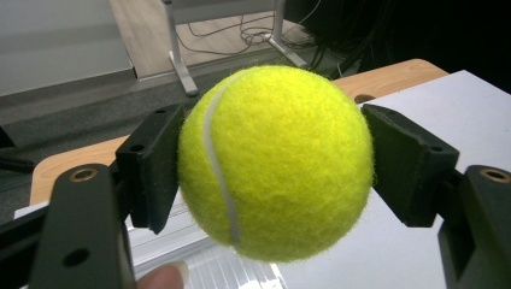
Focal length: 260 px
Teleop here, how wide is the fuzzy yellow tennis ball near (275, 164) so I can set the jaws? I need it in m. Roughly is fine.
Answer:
about 0.07 metres
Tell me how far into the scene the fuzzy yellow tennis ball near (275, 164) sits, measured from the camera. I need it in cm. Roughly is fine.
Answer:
about 8 centimetres
